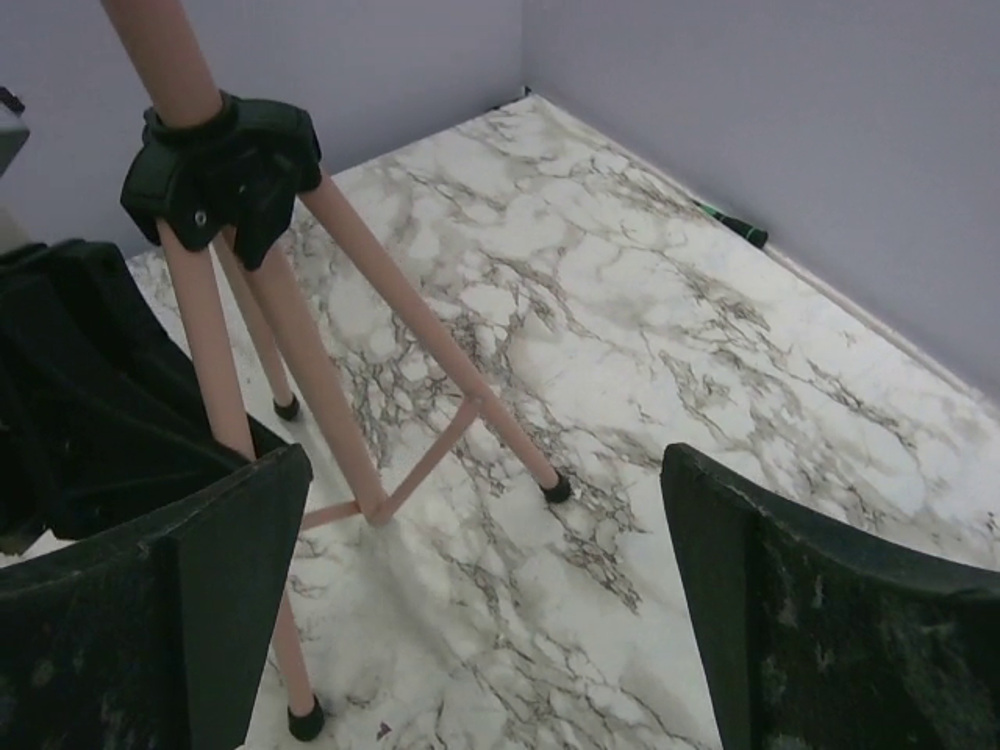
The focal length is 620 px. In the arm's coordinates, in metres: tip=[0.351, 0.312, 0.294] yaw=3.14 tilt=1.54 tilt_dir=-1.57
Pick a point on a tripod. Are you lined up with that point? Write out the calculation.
Tripod: pixel (221, 171)
Where the gripper would land, going straight down: (500, 701)
Offset right in the picture ≈ -0.082 m
Offset up in the picture ≈ 0.093 m
Picture right, in the arm's axes = (cos(yaw), sin(yaw)) = (cos(3.14), sin(3.14)) = (-1.000, 0.002)
Picture up, in the arm's axes = (-sin(yaw), cos(yaw)) = (-0.002, -1.000)
Move = offset right × picture right + offset up × picture up = -0.082 × (-1.000, 0.002) + 0.093 × (-0.002, -1.000) = (0.082, -0.093) m
Target = tip + move = (0.351, 0.312) + (0.082, -0.093) = (0.433, 0.219) m
Length of the move = √(0.082² + (-0.093)²) = 0.124 m
Lined up (within 0.02 m)? 0.124 ≥ 0.02, so no
